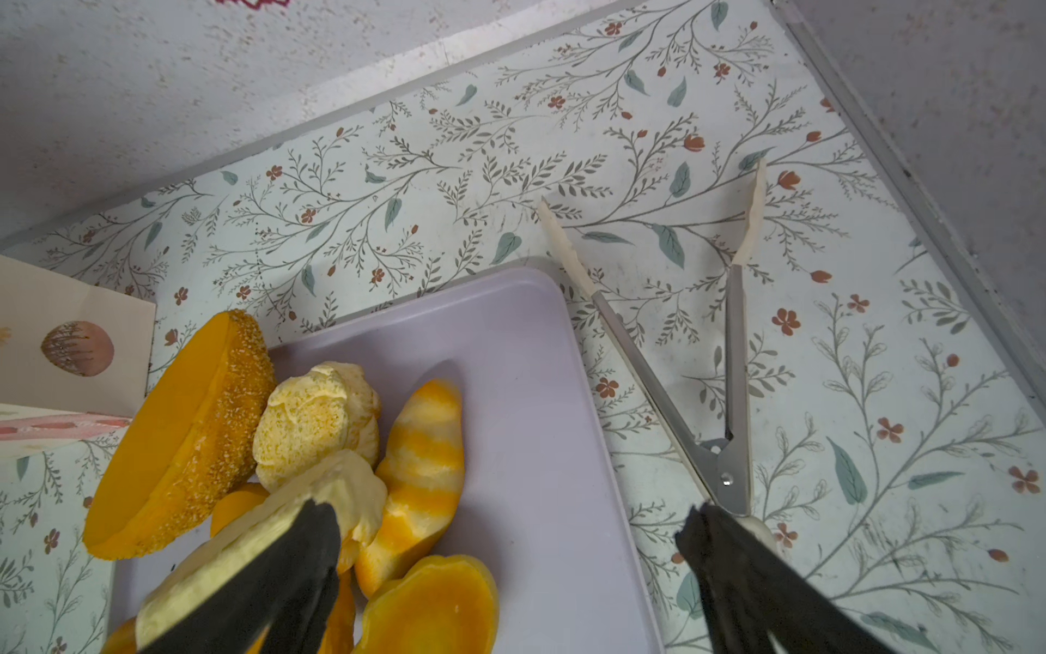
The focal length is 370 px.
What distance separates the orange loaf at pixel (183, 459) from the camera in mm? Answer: 229mm
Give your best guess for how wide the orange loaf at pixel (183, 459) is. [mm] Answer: 93mm
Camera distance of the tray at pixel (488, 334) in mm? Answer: 283mm
